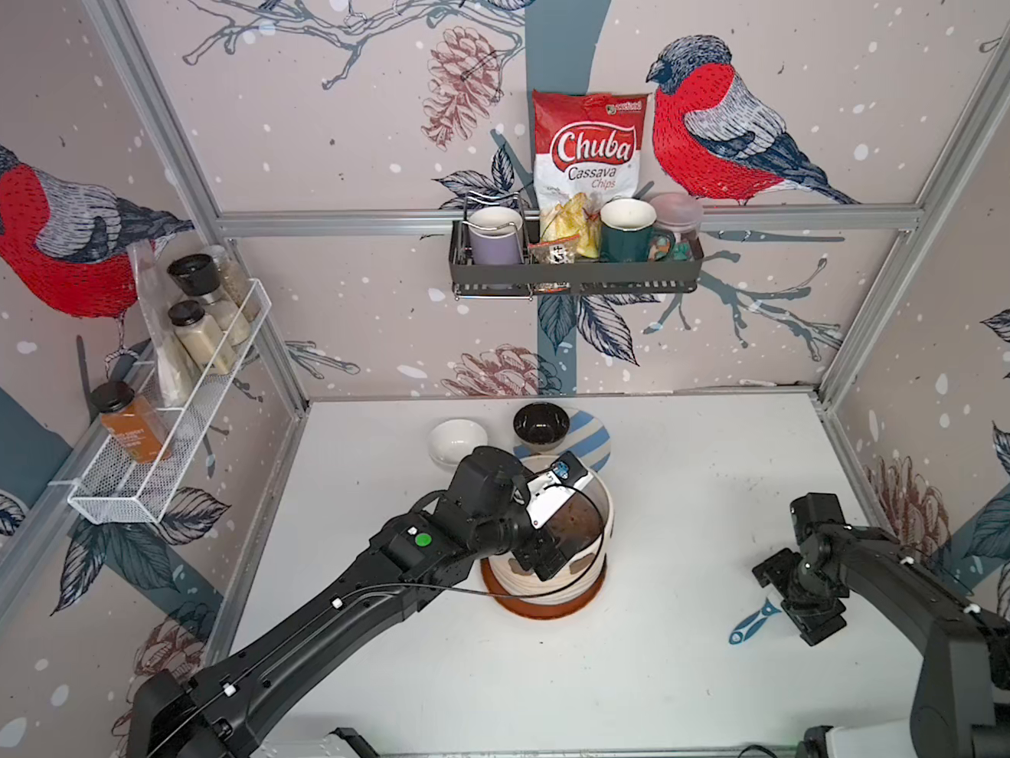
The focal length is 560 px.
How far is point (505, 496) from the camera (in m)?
0.57
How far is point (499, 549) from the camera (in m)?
0.62
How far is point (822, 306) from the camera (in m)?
1.14
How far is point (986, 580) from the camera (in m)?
0.85
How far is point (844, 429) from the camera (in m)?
1.23
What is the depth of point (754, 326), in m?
1.19
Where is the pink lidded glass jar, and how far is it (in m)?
(684, 224), 0.850 m
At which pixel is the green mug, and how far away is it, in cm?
(624, 232), 81.1 cm
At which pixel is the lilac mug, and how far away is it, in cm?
(496, 231), 80.0 cm
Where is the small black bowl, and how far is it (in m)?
(540, 424), 1.137 m
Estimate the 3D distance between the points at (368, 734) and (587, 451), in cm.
63.2
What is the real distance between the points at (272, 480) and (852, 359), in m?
1.25
